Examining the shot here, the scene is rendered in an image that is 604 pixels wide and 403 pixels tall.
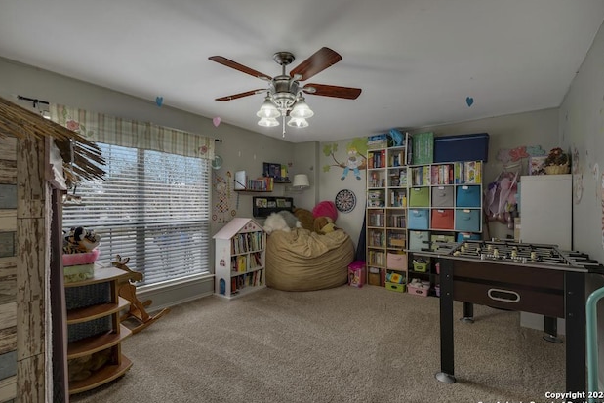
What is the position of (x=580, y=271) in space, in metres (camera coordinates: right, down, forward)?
(1.45, 0.37, 1.50)

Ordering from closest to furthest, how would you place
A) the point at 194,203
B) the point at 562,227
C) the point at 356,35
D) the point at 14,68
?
the point at 356,35
the point at 14,68
the point at 562,227
the point at 194,203

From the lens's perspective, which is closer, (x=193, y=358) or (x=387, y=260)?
(x=193, y=358)

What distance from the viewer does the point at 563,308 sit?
1580 millimetres

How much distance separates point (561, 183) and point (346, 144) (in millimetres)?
2820

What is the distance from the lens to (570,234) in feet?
8.63

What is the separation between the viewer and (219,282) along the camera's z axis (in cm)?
364

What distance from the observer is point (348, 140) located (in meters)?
4.79

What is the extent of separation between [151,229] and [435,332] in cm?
307

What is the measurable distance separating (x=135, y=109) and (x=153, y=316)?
2154 mm

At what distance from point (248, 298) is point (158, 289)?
1.04m

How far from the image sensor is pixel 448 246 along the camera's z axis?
2.41 m

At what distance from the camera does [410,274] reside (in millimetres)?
4038

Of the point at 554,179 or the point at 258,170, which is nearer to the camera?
the point at 554,179

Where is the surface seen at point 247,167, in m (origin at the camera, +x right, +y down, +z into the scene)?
(-0.83, -0.52, 4.27)

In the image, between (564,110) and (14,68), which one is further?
(564,110)

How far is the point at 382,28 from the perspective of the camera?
5.92 ft

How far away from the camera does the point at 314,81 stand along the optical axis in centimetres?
258

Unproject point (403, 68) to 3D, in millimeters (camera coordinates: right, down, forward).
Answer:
(832, -1091, 2342)

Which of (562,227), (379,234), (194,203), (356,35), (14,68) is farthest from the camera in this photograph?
(379,234)

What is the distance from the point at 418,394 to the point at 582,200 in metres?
1.97

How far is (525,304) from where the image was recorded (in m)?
1.69

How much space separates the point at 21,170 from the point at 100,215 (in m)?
2.05
